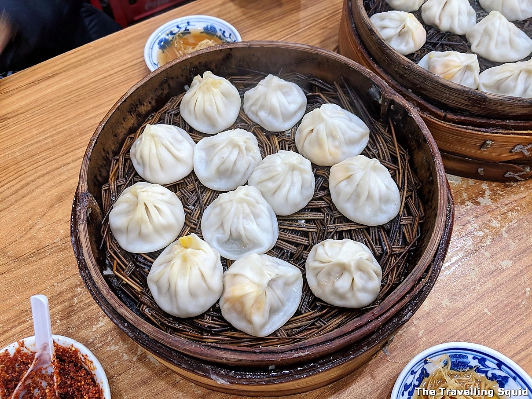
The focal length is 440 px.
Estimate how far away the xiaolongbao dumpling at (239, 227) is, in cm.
30.3
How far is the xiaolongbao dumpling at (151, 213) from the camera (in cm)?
30.6
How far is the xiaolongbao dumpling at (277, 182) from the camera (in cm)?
31.4
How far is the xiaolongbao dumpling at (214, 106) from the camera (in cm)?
35.4
